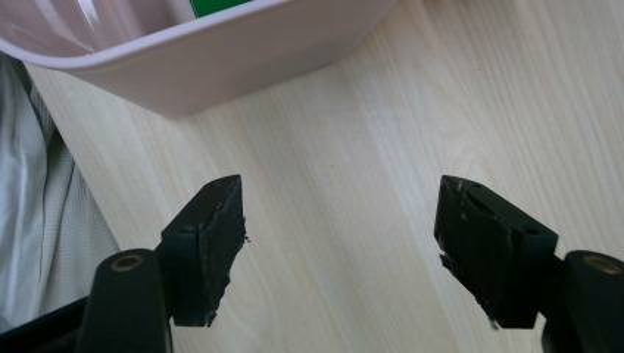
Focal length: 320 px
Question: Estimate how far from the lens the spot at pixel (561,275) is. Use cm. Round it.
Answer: approx. 6 cm

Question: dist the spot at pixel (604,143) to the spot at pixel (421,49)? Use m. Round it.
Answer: approx. 0.18 m

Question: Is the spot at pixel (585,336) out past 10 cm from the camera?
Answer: no

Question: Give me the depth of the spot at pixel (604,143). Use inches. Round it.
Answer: approx. 11 in

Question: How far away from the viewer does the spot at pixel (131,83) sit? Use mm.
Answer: approx. 113 mm

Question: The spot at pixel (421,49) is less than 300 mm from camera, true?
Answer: yes

